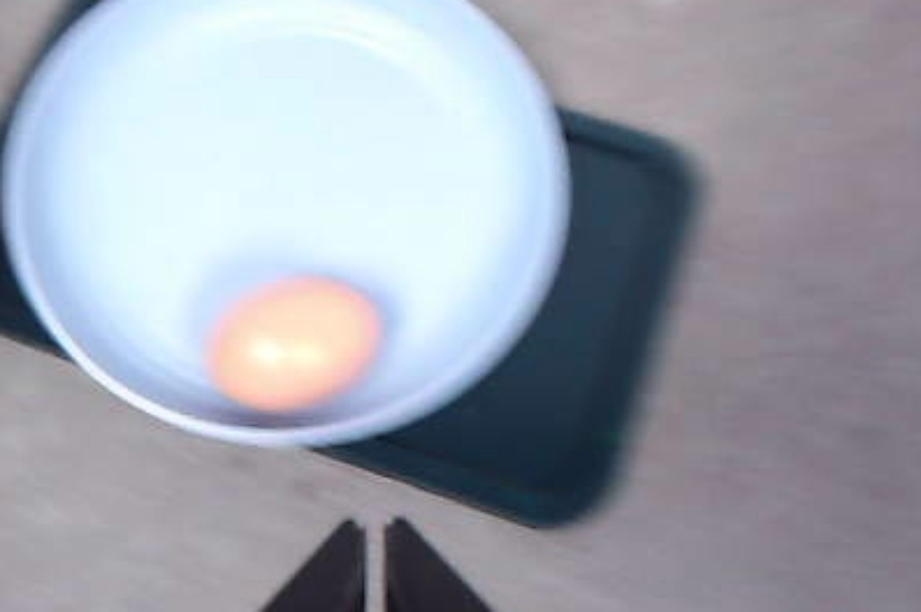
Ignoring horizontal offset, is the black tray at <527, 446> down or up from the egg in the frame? down
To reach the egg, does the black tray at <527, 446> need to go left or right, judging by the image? left
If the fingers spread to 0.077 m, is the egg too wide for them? No.
